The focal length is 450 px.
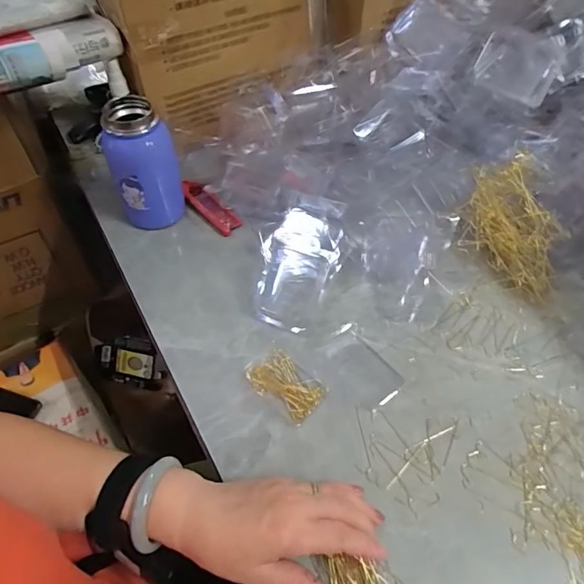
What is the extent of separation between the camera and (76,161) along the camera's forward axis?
0.650 meters

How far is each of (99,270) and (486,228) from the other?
0.646 m

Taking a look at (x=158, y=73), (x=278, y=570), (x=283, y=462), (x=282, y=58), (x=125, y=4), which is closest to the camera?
(x=278, y=570)

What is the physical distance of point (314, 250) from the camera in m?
0.500

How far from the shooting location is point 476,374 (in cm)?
45.0

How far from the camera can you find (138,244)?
0.550m

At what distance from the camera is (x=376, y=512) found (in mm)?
367

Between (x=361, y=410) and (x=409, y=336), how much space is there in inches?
3.98

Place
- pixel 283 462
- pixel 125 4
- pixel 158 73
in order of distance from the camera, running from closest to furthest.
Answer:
pixel 283 462, pixel 125 4, pixel 158 73

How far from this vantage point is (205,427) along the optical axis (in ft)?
1.341

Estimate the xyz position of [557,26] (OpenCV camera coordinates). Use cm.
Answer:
(34.4, -34.4, 57.9)

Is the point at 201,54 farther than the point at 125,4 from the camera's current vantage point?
Yes

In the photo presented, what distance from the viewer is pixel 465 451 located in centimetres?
40.1

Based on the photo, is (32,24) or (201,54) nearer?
(32,24)

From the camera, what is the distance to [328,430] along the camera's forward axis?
0.409 meters

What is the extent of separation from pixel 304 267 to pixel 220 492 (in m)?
0.250

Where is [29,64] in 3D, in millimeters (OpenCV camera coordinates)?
(-282, -244, 480)

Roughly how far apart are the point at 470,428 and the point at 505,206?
0.264 m

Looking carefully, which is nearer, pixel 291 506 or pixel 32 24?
pixel 291 506

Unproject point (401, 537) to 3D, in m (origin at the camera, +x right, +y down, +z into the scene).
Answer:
(0.089, 0.198, 0.360)

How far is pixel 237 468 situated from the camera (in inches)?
15.14

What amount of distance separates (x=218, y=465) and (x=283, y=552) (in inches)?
4.02

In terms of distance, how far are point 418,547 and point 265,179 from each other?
40.5 cm
